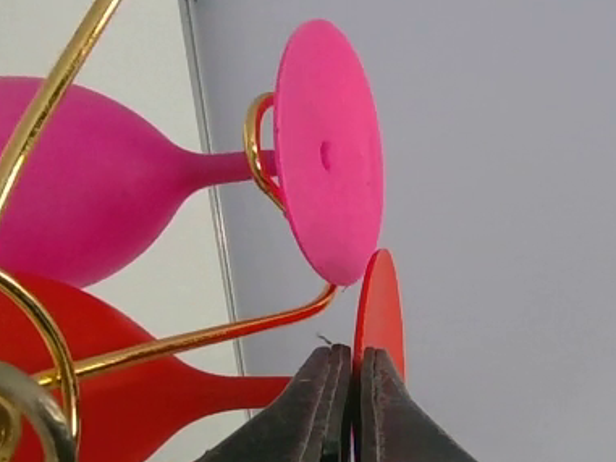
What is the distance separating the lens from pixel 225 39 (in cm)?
77.1

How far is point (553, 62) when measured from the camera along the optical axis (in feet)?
2.03

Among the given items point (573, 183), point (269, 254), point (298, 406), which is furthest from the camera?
point (269, 254)

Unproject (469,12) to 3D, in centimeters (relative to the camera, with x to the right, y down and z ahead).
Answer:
(16.6, -22.3, 65.0)

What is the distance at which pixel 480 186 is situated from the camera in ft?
2.16

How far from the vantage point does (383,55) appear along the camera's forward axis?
2.271ft

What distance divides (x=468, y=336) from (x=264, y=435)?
0.62m

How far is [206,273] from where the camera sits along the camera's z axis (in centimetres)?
68.5

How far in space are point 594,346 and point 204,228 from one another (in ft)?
1.42

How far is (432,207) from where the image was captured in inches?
26.85

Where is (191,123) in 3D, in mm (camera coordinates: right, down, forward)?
(-121, -112, 699)

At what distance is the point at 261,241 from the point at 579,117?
0.38m

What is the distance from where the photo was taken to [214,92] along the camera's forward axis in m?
0.78

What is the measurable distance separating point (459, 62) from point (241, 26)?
0.26 metres

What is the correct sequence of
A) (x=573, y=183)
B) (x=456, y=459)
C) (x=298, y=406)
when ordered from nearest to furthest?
(x=456, y=459)
(x=298, y=406)
(x=573, y=183)

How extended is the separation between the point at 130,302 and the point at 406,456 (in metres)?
0.53

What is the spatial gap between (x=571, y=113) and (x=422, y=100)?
0.15 meters

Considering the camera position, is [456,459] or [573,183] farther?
[573,183]

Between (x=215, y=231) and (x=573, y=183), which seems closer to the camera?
(x=573, y=183)

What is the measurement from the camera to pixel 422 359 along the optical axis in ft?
2.30

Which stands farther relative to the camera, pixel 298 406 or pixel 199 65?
pixel 199 65

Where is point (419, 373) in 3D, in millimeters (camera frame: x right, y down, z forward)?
(127, 163, 705)

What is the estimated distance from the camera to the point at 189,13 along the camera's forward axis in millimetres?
755
